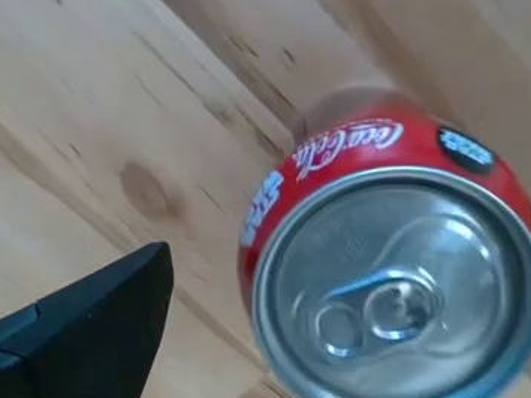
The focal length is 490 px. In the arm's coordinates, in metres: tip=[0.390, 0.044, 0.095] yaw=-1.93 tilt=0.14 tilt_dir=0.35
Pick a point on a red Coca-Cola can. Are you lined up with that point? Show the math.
Red Coca-Cola can: pixel (391, 274)
Going straight down, the gripper lands at: (365, 268)
Error right in the picture ≈ 0.004 m
Error up in the picture ≈ 0.008 m
Picture right, in the arm's axes = (cos(yaw), sin(yaw)) = (cos(-1.93), sin(-1.93)) = (-0.352, -0.936)
Picture up, in the arm's axes = (-sin(yaw), cos(yaw)) = (0.936, -0.352)
Move = error right × picture right + error up × picture up = 0.004 × (-0.352, -0.936) + 0.008 × (0.936, -0.352) = (0.006, -0.007) m
Target = tip + move = (0.390, 0.044) + (0.006, -0.007) = (0.396, 0.037) m
Length of the move = √(0.006² + (-0.007)²) = 0.009 m
Lined up (within 0.02 m)? 0.009 < 0.02, so yes
